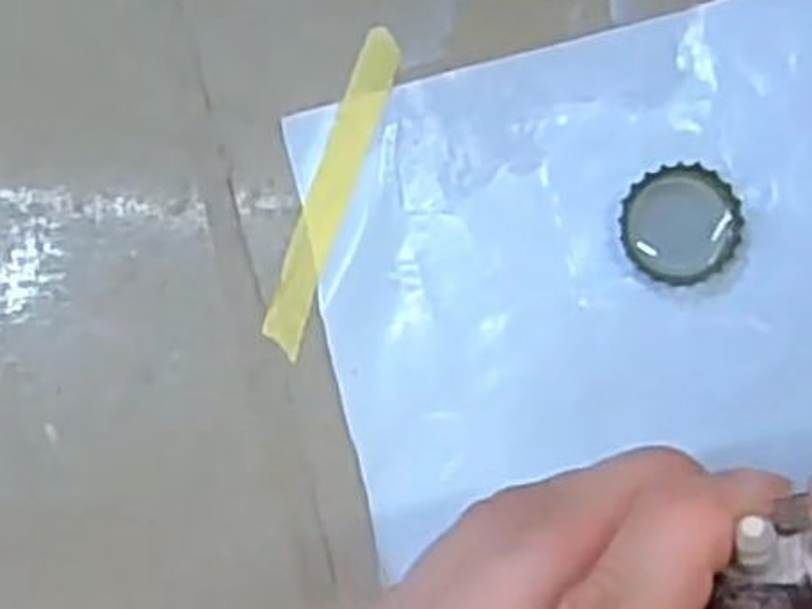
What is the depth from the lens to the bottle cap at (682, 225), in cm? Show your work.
Opposite edges: (617, 225), (745, 225)
True size parallel to the image plane ≈ 3.1 cm
Size in pixels = 745 − 617 = 128 px
Focal length ≈ 1180 px
Distance = focal length × true size ÷ size in pixels = 1180 × 3.1 ÷ 128 = 28.6 cm
